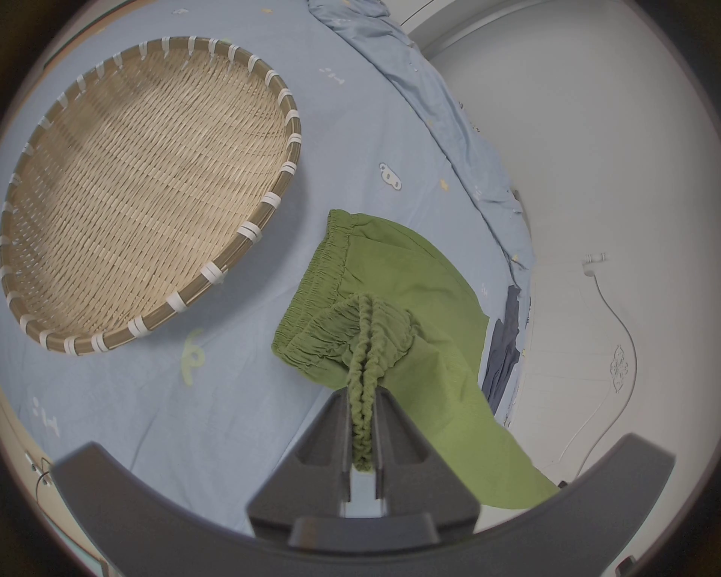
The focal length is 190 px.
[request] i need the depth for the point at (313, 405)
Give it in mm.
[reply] 196 millimetres.
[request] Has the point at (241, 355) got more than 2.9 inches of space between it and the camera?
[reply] Yes.
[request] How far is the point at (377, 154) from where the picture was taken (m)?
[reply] 0.278 metres.
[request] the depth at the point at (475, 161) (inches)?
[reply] 18.0 inches.
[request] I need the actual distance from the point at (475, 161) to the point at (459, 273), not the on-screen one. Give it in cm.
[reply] 39.4 centimetres.
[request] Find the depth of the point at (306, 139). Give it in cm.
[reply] 20.7 centimetres.
